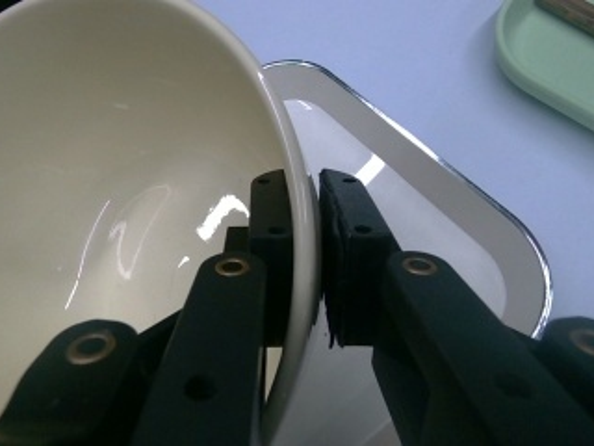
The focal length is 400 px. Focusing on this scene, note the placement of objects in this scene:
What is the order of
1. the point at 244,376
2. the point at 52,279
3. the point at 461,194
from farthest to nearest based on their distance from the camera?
the point at 52,279
the point at 461,194
the point at 244,376

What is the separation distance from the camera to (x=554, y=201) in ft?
0.491

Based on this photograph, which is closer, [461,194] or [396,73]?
[461,194]

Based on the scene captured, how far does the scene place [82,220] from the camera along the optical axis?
0.170 meters

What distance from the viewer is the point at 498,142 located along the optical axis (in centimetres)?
16.2

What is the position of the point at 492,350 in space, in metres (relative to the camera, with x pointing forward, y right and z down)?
(0.057, 0.027, 0.018)

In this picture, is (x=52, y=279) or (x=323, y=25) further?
(x=323, y=25)

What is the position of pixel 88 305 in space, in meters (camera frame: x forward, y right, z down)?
(0.166, -0.089, 0.035)

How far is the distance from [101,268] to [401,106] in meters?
0.148

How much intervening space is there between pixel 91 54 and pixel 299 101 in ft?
0.294

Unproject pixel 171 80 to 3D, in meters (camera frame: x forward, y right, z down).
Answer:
(0.142, -0.045, -0.051)

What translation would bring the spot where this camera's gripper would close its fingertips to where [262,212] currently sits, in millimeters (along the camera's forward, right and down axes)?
(-17, -8, 2)

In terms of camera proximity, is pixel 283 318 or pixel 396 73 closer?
pixel 283 318

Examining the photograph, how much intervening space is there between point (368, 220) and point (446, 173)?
7.2 centimetres

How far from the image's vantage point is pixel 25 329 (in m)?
0.157

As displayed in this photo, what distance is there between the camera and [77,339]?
2.37 inches

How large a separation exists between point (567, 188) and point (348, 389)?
0.352 ft

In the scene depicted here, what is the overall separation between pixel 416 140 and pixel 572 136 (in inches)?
2.40

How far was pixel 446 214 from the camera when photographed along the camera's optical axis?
15.4cm

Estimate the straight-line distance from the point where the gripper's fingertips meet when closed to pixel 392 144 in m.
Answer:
0.069

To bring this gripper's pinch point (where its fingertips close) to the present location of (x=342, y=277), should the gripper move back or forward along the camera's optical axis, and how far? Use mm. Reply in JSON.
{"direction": "back", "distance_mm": 25}

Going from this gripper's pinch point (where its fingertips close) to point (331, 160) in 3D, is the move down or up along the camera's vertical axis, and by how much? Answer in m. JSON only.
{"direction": "up", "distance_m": 0.022}

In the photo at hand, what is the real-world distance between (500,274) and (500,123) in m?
0.063

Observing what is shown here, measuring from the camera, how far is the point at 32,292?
0.161 m

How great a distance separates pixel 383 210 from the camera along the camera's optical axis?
161 mm

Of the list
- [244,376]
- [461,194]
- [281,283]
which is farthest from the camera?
[461,194]

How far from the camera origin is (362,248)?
8.0cm
